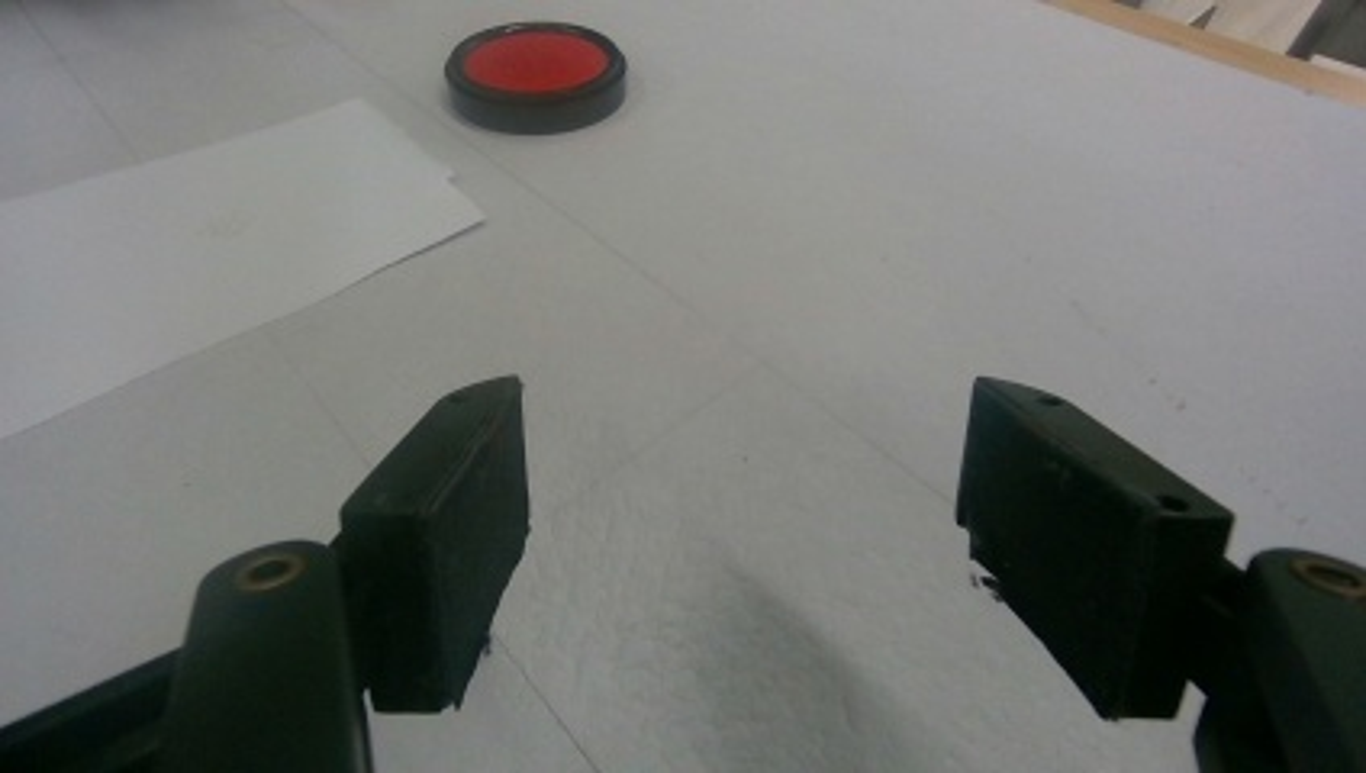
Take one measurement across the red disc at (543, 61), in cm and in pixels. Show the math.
Actual size ≈ 5.4 cm
Endpoints: (465, 61), (607, 61)
Size in the image = 607 − 465 = 142 px
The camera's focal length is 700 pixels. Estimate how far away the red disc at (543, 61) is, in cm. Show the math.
Distance from the camera = focal length × actual size / size in the image = 700 × 5.4 / 142 = 26.6 cm
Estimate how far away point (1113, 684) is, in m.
0.070
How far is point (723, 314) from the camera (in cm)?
19.6
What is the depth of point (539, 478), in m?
0.158
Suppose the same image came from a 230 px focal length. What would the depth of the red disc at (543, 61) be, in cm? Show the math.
Distance from the camera = focal length × actual size / size in the image = 230 × 5.4 / 142 = 8.7 cm
